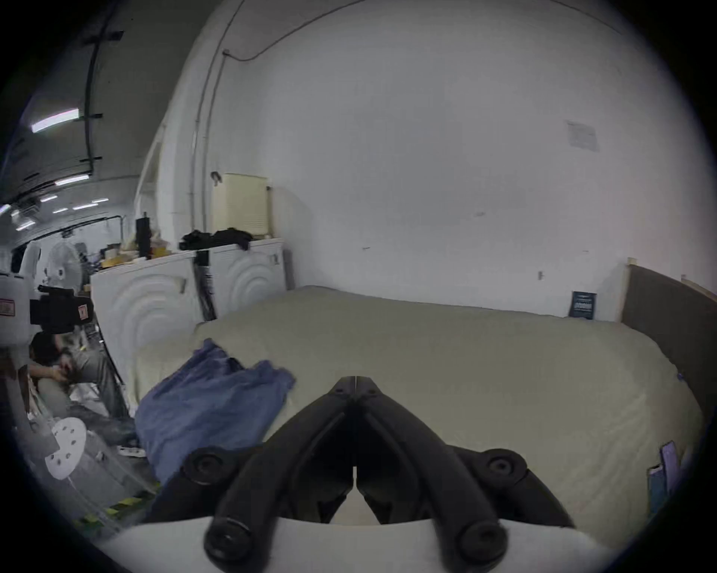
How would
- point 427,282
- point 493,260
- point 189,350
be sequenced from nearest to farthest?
1. point 189,350
2. point 493,260
3. point 427,282

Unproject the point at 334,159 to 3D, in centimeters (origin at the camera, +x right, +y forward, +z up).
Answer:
(-15.5, 120.1, 81.6)

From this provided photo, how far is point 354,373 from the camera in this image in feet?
1.697

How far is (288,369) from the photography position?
0.533 metres

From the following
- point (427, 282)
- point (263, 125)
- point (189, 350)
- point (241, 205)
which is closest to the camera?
point (189, 350)

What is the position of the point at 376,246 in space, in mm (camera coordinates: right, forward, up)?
(102, 1211, 237)

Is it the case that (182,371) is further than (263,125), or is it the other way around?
(263,125)

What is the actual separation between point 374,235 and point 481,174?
0.684m

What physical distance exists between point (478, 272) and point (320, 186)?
3.611 feet

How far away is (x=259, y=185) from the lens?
136.0cm

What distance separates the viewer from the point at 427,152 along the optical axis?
3.084ft

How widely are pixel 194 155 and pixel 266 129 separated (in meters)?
0.723

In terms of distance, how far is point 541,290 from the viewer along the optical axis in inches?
32.21

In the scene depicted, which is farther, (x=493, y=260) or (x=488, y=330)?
(x=493, y=260)

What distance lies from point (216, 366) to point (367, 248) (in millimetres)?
991

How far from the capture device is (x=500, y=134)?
2.388ft

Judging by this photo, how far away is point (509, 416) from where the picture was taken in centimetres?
31.6

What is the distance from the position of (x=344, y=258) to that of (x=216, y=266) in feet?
2.517

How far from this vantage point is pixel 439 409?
37.9 centimetres

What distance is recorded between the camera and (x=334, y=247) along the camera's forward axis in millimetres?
1352

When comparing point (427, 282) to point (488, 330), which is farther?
point (427, 282)

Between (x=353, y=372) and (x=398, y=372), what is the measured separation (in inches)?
4.58

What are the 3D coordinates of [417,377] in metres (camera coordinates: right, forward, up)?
(0.148, 0.492, -0.228)
